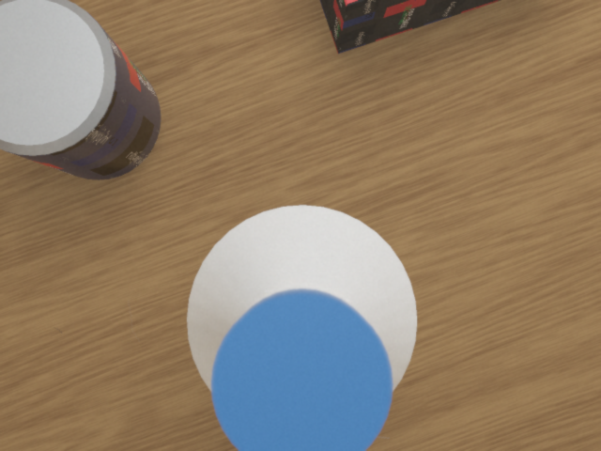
Question: camera distance: the bottle at (301, 340) less than the can at (71, 92)?
Answer: yes

Question: Please compute the straight-line distance between the spot at pixel (145, 411) and the can at (71, 92). Use centimetres. Roughly is fine. Spell it out.
Answer: twenty centimetres

Question: Give me the depth of the spot at pixel (43, 445). Use centimetres. Roughly is fine. Spell it out.
Answer: forty-one centimetres

Question: For the spot at pixel (23, 14) and the spot at pixel (110, 262), whose distance to the camera is larger?
Answer: the spot at pixel (110, 262)

Question: I'm trying to tell which is farther from the camera, the spot at pixel (315, 343) or the spot at pixel (145, 411).
Answer: the spot at pixel (145, 411)

